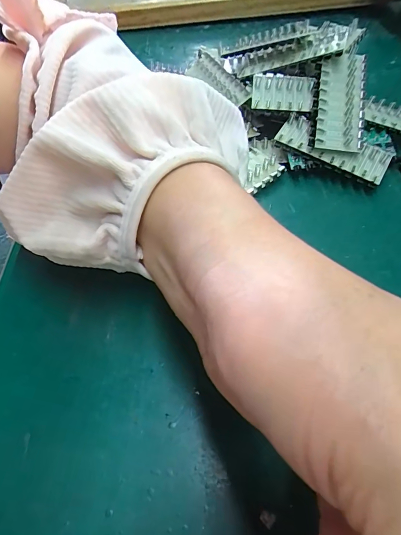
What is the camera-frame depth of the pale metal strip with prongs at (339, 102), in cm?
24.4
